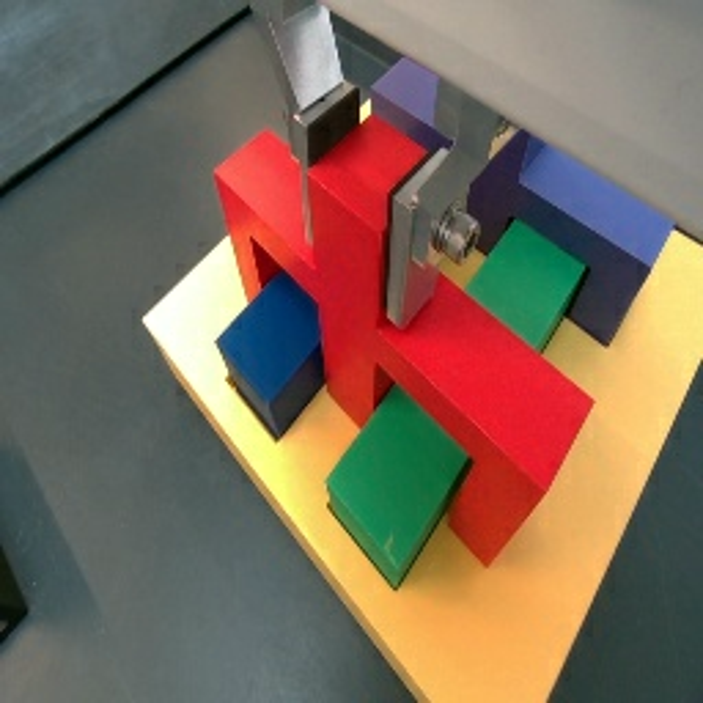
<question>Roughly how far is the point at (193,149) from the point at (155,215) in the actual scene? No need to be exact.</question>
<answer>roughly 0.06 metres</answer>
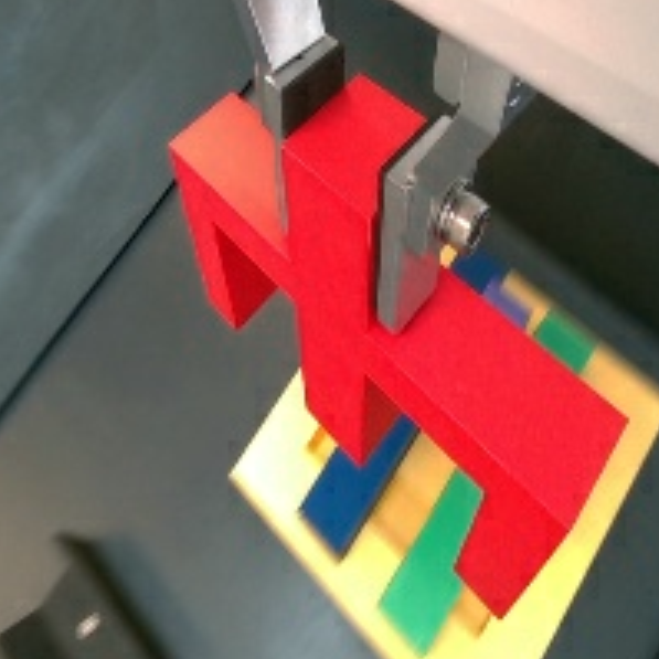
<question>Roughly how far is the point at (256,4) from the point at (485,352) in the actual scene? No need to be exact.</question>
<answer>roughly 0.09 metres</answer>
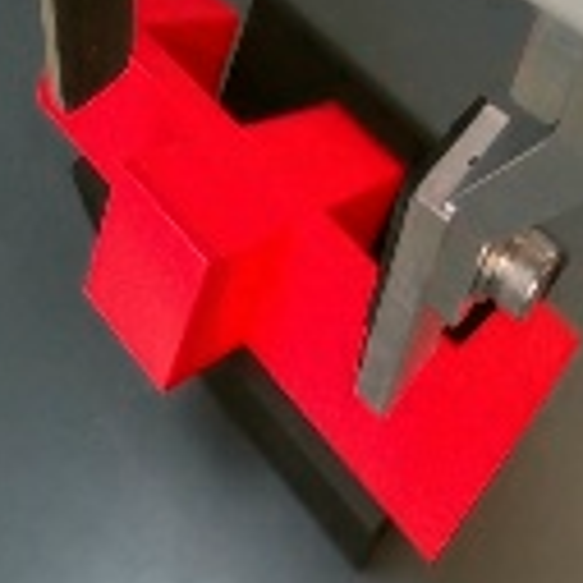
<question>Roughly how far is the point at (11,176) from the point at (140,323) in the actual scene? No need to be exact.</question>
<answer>roughly 0.13 metres</answer>
